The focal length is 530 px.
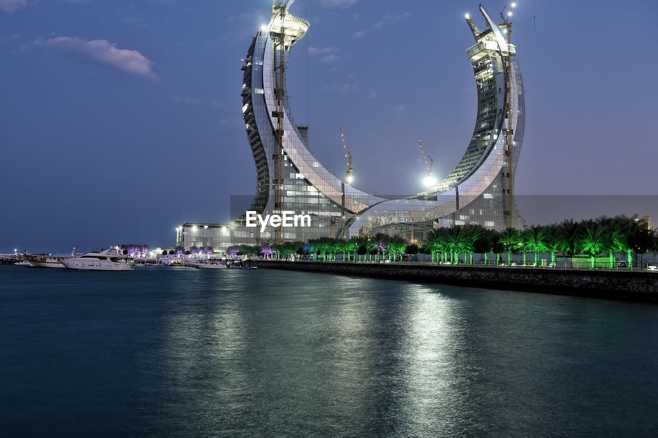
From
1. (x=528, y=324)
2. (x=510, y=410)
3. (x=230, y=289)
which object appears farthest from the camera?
(x=230, y=289)

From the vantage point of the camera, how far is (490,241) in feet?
232

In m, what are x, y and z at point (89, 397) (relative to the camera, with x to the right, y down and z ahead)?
(-6.41, 4.78, 14.15)

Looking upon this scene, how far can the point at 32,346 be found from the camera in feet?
71.3

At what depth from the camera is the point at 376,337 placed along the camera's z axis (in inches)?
922

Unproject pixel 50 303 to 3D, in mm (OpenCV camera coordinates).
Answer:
(-20709, 6299, 39219)

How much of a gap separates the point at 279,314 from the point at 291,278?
41824 millimetres

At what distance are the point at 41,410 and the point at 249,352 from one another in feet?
26.1

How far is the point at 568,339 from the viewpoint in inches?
885

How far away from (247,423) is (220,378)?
4.48 m

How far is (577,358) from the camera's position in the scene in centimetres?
1872

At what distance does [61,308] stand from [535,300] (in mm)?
33519

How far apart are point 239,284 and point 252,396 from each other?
48.3m

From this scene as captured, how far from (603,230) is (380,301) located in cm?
2089

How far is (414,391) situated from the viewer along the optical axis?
47.0ft

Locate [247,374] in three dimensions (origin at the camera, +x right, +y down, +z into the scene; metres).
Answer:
(-2.52, 4.82, 16.34)

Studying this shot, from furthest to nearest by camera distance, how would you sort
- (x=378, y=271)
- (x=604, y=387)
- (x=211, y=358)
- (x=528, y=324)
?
(x=378, y=271) → (x=528, y=324) → (x=211, y=358) → (x=604, y=387)

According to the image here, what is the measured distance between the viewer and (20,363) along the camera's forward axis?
18484mm

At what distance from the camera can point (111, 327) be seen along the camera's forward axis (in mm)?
26781

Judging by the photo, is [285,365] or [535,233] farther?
[535,233]

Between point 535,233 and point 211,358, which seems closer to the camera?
point 211,358

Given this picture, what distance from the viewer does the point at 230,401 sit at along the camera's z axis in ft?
44.2

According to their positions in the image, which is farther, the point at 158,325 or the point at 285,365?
the point at 158,325
